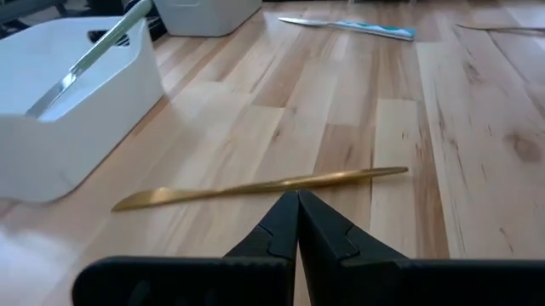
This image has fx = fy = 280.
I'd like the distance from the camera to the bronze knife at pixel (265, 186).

The bronze knife at pixel (265, 186) sits about 20.4 centimeters away.

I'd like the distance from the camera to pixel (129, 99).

Pixel (129, 99) sits about 26.9 centimeters away.

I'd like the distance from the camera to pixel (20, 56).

Pixel (20, 56) sits about 28.7 centimeters away.

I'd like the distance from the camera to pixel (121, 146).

Pixel (121, 146) sits about 26.0 centimeters away.

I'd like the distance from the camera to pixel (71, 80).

Pixel (71, 80) sits about 26.9 centimeters away.

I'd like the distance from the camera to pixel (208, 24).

Pixel (208, 24) sits about 43.9 centimeters away.

